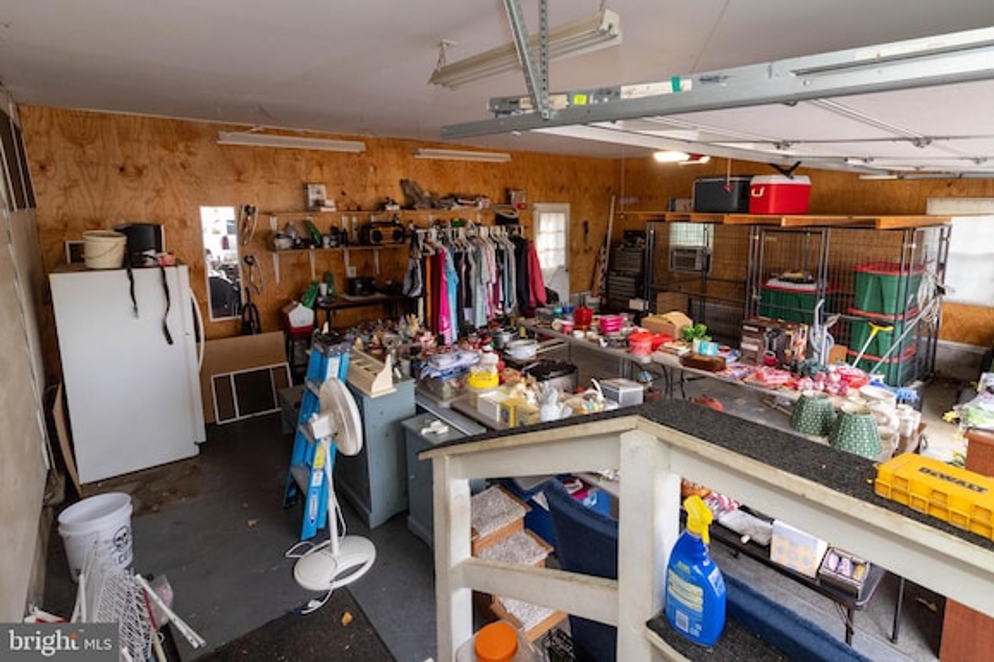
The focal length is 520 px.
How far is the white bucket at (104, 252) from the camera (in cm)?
387.1
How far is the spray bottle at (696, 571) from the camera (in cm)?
88.0
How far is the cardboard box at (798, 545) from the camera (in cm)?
200.0
